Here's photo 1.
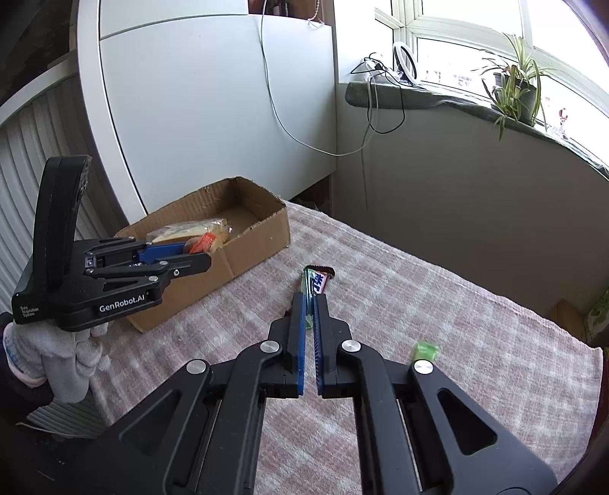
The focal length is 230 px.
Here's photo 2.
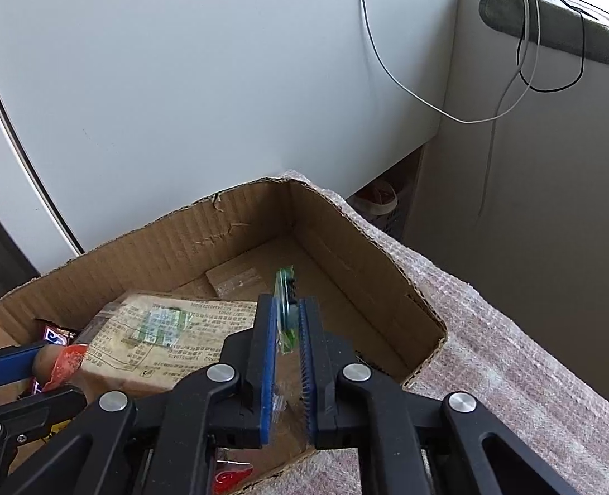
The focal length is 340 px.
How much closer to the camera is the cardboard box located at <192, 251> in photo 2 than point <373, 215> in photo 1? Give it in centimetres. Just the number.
54.9
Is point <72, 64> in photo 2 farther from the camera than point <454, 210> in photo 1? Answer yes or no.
No
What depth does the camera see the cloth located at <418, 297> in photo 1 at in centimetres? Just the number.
25.4
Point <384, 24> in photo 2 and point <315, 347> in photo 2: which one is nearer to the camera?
point <315, 347> in photo 2
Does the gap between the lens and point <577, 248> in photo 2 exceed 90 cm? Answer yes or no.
No
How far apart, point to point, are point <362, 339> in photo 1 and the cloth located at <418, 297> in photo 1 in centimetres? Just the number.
9.1
